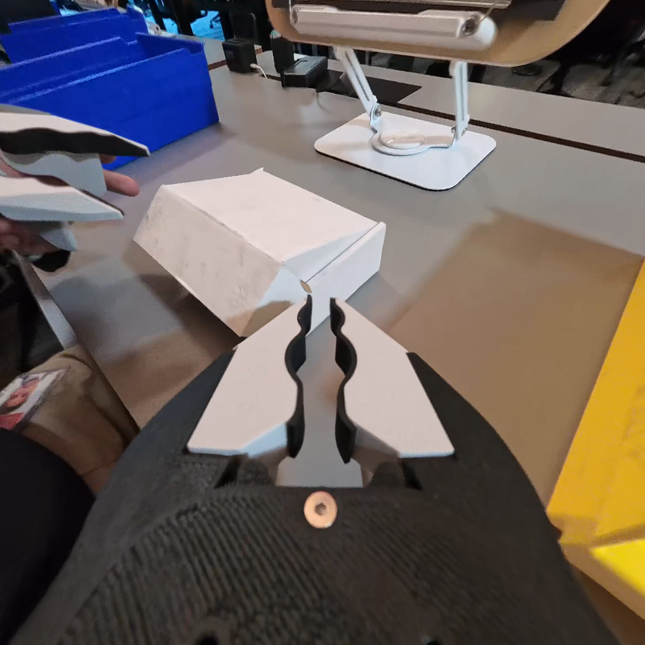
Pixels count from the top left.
Which one is closer up, the white metal stand at (404, 150) or the white cardboard mailer box at (258, 241)?
The white cardboard mailer box is in front.

Work out how far point (266, 298) is from the camera's viewpoint. No need to be exact.
162 millimetres, roughly.

Estimate the distance from the camera to the blue plastic bin at (115, 87). No need to be exact.
Its depth is about 366 millimetres.

How far away does point (442, 196) sit from the point where this was shot? No need to be exact.
Maybe 322 millimetres.

From the camera, how far is point (248, 59)? No need to be exact.
Roughly 647 millimetres from the viewpoint.

Which is nearest the camera out of point (295, 177) and point (0, 519)?
Looks like point (0, 519).

depth of point (509, 56)
No need to be exact.
The depth is 215 millimetres.

Report the point-to-point distance between the blue plastic bin at (115, 87) and the white cardboard mailer box at (258, 241). No need to be exact.
approx 408 millimetres

